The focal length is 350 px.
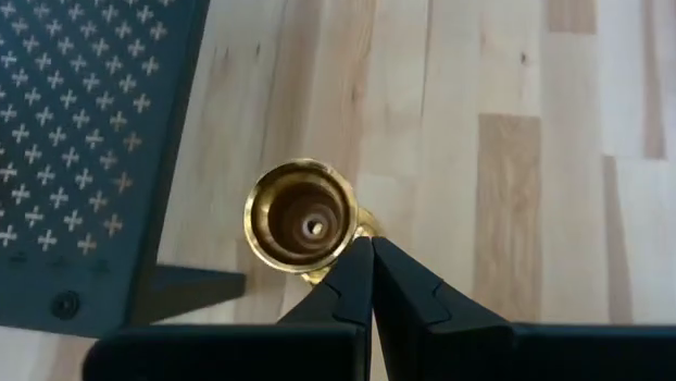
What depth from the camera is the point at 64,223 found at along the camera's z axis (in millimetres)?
126

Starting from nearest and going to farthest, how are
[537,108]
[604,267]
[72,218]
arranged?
1. [72,218]
2. [604,267]
3. [537,108]

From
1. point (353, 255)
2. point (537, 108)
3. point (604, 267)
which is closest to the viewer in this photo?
point (353, 255)

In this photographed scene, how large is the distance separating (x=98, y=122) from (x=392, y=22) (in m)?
0.245

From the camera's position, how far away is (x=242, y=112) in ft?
0.946

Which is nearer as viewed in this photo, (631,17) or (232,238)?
(232,238)

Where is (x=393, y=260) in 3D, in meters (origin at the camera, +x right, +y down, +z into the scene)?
(0.014, 0.017, 0.085)

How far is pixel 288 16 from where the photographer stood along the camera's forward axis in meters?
0.308

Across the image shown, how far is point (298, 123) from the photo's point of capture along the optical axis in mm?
283

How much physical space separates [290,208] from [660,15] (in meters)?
0.363

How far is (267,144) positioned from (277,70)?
0.217 feet

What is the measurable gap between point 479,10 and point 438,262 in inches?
8.47

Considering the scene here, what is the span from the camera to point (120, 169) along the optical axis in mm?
130

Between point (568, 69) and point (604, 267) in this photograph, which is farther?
point (568, 69)

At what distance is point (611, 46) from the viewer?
28.2 cm

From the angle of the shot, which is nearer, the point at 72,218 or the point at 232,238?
the point at 72,218

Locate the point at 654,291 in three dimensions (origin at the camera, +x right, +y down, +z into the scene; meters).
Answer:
(0.218, 0.069, 0.237)

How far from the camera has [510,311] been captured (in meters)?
0.240

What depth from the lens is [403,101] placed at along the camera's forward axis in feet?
0.924

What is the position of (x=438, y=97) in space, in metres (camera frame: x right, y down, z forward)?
(0.080, -0.074, 0.280)

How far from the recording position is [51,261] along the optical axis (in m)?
0.123

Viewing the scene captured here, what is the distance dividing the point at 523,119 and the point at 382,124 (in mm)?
110
